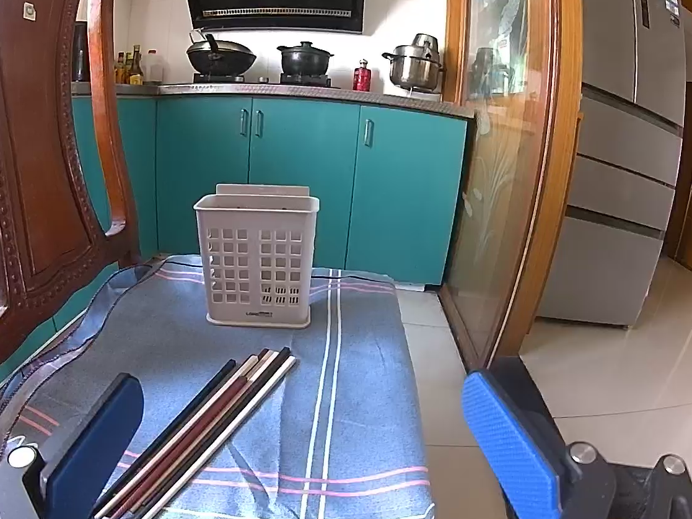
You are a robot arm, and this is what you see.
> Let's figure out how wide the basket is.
0.134 meters
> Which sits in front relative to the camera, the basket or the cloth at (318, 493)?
the cloth
